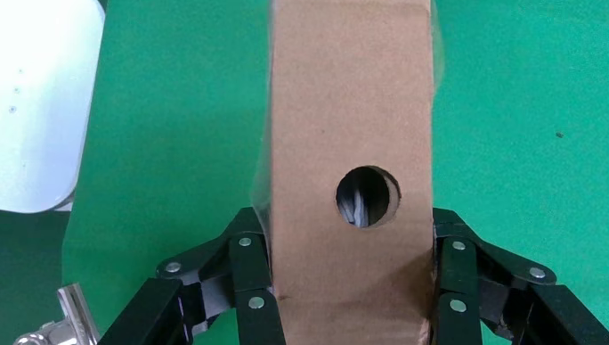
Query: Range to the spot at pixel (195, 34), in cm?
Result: Somewhere near 36.5 centimeters.
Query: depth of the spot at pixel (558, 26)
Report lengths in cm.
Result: Close to 36.1 centimeters.
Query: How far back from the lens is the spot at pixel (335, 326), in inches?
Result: The camera is 4.5 inches from the spot at pixel (335, 326).
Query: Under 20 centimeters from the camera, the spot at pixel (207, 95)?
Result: No.
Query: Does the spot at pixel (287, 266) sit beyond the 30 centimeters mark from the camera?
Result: No.
